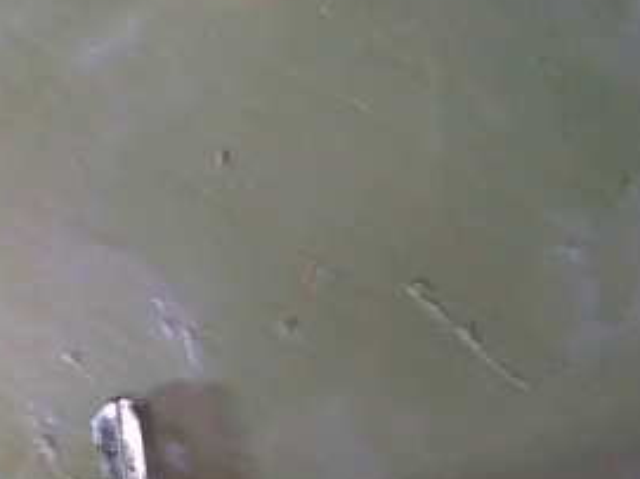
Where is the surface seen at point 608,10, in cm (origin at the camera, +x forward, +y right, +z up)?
(10.2, 2.9, 2.4)

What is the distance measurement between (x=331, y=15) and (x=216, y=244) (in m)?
0.027

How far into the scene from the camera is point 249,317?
0.096 m

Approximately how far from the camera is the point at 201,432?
9.4 cm

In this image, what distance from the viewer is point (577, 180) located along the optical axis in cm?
10.0

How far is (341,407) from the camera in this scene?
0.315 feet

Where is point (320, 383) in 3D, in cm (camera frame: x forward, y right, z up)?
(9.6, 0.0, -1.5)

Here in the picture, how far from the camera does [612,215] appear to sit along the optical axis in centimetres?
10.0

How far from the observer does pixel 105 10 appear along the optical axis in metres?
0.097

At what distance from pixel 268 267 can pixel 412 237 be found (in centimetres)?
1.5

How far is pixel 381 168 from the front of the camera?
3.87 inches

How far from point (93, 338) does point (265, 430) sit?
0.067ft

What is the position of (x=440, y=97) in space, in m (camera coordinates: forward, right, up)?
(0.099, 0.012, 0.015)

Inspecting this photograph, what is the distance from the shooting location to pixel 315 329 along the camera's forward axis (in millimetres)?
96

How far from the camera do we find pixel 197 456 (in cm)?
9.4

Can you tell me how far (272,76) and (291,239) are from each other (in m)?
0.017

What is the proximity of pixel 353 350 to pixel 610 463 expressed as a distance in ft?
0.093
